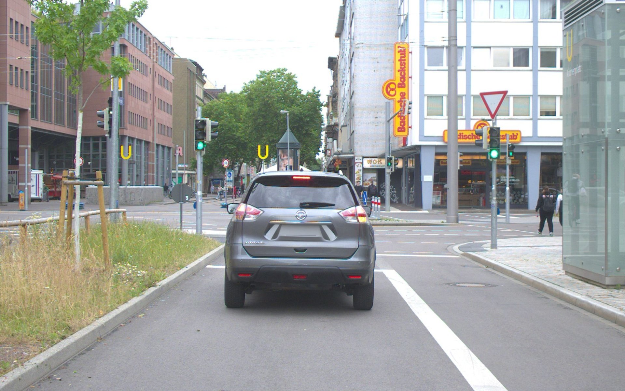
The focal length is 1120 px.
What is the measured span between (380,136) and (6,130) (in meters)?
25.5

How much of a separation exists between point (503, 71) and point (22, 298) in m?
55.8

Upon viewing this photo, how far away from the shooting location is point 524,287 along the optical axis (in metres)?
17.9

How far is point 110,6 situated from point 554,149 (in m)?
52.2

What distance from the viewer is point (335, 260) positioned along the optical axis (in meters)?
12.5

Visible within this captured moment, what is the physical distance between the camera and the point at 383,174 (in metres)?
79.6

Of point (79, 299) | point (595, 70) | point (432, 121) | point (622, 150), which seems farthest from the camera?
point (432, 121)

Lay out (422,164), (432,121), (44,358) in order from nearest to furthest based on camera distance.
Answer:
(44,358) < (432,121) < (422,164)

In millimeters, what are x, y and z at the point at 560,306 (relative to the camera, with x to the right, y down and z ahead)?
(3374, 1537, 15037)

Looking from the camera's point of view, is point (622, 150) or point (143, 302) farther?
point (622, 150)

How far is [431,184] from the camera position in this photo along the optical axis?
65064mm

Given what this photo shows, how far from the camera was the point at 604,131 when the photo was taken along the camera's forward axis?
16387 mm

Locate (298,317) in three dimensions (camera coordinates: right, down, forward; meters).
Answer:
(-0.15, 1.47, 13.04)

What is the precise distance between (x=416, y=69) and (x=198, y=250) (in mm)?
46559

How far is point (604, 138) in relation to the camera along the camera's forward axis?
54.0ft

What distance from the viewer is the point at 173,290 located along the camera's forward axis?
50.3 feet

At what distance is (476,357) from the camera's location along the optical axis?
10.1 meters

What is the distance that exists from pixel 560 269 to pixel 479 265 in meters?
3.27

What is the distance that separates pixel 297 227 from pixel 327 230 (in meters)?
0.34

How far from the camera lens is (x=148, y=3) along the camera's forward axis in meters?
16.9

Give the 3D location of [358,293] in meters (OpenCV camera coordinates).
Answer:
(0.57, 1.20, 13.29)

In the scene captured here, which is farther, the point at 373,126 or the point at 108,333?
the point at 373,126

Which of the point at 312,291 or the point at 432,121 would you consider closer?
the point at 312,291
